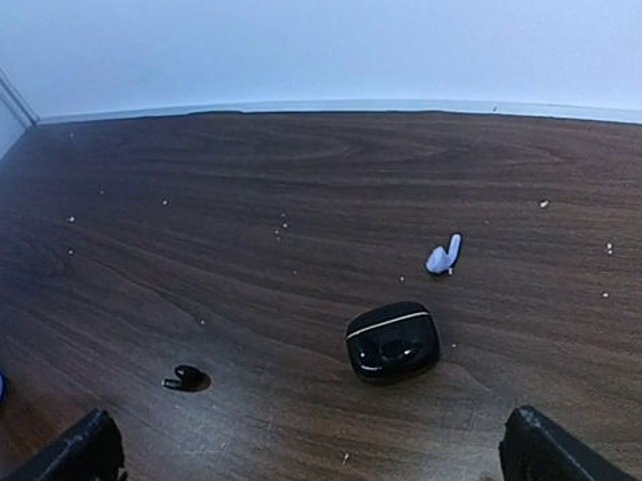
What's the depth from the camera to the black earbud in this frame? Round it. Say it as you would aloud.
Twenty-nine centimetres.

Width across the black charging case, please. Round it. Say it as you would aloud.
Five centimetres.

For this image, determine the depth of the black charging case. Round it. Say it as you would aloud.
Twenty-five centimetres.

